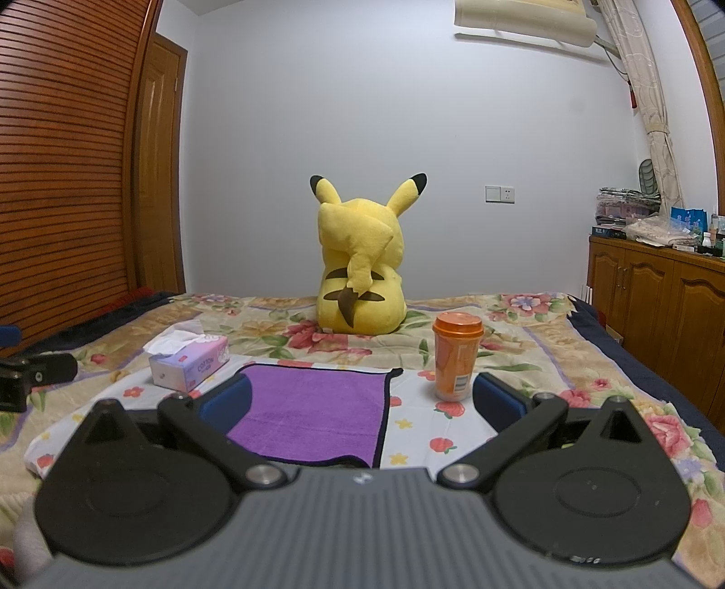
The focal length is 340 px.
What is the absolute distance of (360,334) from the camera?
880mm

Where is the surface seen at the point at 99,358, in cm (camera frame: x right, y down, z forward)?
(-63.9, 14.5, 61.0)

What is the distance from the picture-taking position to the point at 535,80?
1.512 meters

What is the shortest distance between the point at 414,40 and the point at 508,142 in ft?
2.749

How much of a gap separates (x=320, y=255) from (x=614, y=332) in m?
1.708

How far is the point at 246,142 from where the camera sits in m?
1.827

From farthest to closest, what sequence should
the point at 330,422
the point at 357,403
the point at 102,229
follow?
the point at 102,229, the point at 357,403, the point at 330,422

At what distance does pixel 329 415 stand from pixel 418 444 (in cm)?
14.6

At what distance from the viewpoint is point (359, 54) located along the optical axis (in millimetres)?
1616

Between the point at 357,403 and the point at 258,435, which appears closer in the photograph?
the point at 258,435

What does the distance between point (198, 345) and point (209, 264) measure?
1655 millimetres

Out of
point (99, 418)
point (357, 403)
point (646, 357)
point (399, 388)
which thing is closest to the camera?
point (99, 418)

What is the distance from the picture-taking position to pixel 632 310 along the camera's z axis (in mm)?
1252

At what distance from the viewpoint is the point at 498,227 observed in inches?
69.71

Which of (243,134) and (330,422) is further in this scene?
(243,134)

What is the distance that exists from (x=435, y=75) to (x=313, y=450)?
196.8cm

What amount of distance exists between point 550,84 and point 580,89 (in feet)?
0.699

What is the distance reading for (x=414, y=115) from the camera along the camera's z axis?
1.682 m

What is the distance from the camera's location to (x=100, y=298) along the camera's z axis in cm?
83.7

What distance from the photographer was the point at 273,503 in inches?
1.85

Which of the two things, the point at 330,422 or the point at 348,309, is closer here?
the point at 330,422

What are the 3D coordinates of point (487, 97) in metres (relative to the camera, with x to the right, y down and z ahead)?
(0.703, -1.155, 1.594)

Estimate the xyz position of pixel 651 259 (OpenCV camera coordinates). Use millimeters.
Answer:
(1266, -168, 1072)
